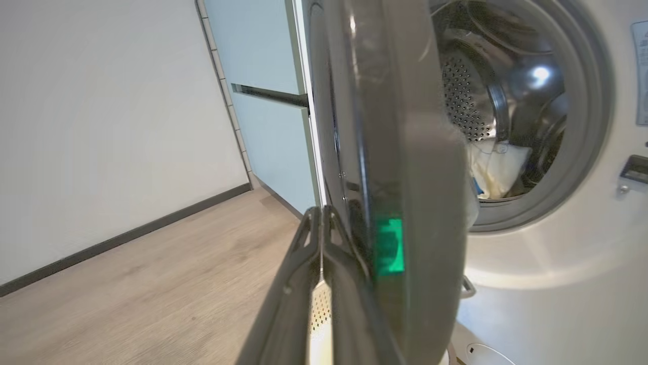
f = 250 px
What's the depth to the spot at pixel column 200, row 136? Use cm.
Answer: I'd say 105.8 cm.
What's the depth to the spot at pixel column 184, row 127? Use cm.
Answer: I'd say 101.3 cm.
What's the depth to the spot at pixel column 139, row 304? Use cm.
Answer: I'd say 71.9 cm.
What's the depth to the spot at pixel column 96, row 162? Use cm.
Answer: I'd say 89.3 cm.
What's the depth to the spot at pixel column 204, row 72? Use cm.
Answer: I'd say 96.9 cm.
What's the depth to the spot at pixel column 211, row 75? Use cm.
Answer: I'd say 98.7 cm.
